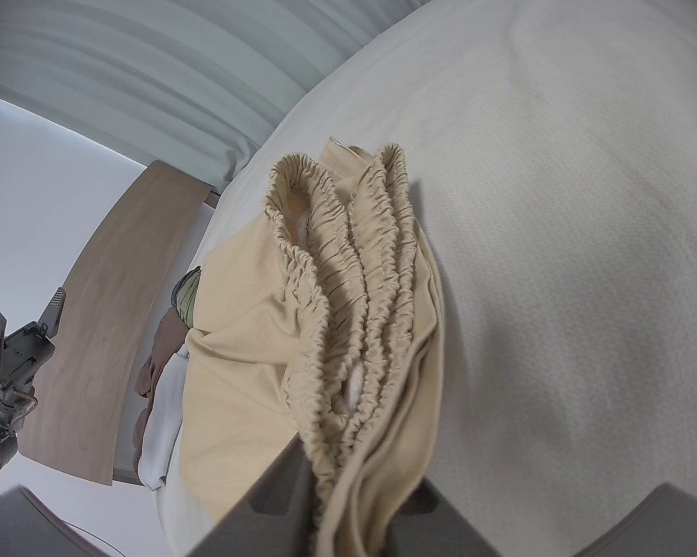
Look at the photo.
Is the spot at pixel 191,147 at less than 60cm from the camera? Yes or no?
No
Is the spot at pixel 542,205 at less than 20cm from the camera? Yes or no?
Yes
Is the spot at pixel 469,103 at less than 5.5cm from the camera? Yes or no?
No
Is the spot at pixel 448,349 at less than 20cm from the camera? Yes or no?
Yes
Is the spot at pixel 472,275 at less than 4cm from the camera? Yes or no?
No
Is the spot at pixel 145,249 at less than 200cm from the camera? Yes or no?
Yes
